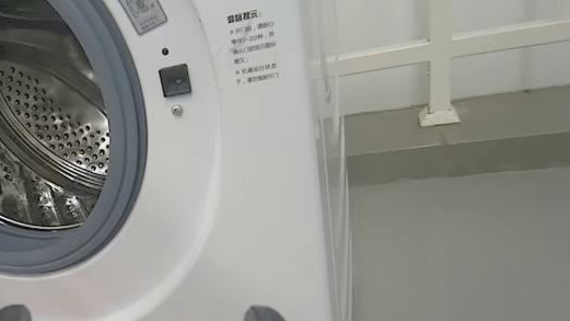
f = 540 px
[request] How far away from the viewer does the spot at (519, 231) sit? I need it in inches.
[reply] It's roughly 38.2 inches from the lens.
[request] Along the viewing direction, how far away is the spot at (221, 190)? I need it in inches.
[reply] I'd estimate 15.9 inches.
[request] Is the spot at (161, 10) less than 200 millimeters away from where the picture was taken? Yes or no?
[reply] No.
